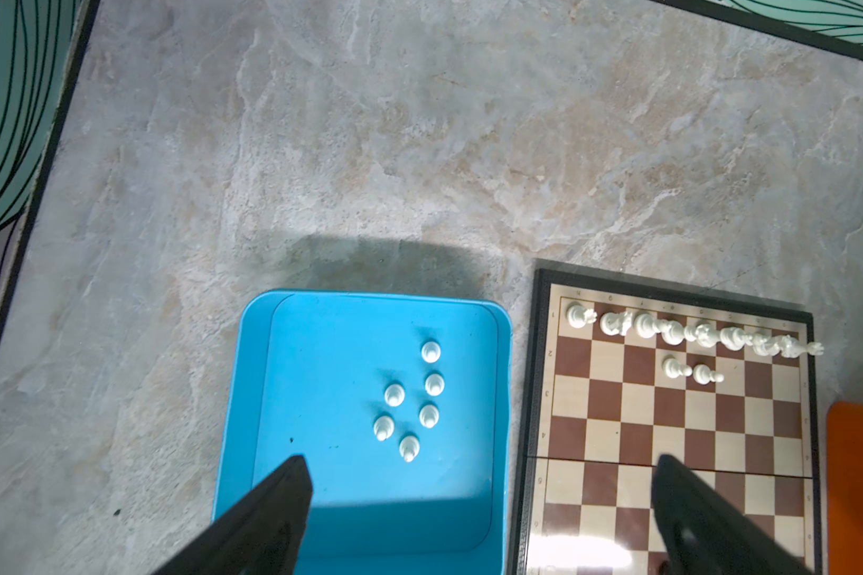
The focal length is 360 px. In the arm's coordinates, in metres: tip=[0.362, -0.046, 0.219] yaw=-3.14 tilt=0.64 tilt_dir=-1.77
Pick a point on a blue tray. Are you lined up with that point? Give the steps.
Blue tray: pixel (238, 407)
Spot straight below the gripper: (439, 375)
Offset right in the image ≈ -0.132 m
Offset up in the image ≈ -0.012 m
Image right, in the arm's axes = (cos(yaw), sin(yaw)) = (cos(-3.14), sin(-3.14)) = (-1.000, -0.002)
Image up, in the arm's axes = (-sin(yaw), cos(yaw)) = (0.002, -1.000)
Move = offset right × image right + offset up × image up = -0.132 × (-1.000, -0.002) + (-0.012) × (0.002, -1.000) = (0.132, 0.012) m
New position = tip + move = (0.362, -0.046) + (0.132, 0.012) = (0.494, -0.034) m
Distance to move = √(0.132² + 0.012²) = 0.133 m
Lined up (within 0.02 m)? 0.133 ≥ 0.02, so no
